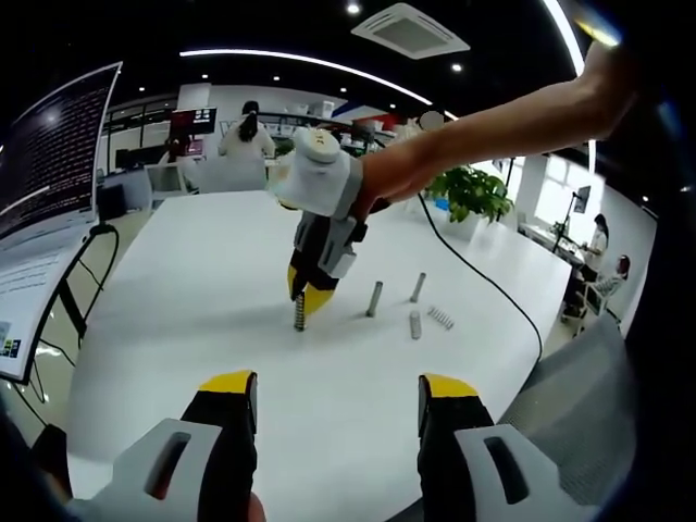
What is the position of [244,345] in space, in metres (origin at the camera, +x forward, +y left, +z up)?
(0.261, 0.123, -0.093)

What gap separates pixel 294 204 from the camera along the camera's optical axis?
0.653 ft

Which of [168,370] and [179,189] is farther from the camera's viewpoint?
[179,189]

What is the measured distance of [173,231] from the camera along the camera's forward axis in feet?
1.693

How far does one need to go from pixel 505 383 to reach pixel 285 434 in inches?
11.99

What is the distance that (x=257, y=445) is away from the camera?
156mm

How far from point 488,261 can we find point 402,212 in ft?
1.641

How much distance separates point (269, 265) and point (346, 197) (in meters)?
0.283

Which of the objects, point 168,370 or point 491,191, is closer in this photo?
point 168,370

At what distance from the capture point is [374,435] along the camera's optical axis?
18.6cm

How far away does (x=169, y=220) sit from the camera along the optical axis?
0.585 meters

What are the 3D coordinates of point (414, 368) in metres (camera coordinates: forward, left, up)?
(0.271, -0.095, -0.127)

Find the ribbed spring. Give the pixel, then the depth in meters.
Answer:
(299, 315), 0.289 meters

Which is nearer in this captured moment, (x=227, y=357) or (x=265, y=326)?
(x=227, y=357)

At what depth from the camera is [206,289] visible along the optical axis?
0.339m

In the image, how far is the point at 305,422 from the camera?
7.45 inches

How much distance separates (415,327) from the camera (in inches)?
13.33

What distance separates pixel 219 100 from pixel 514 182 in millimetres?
7476
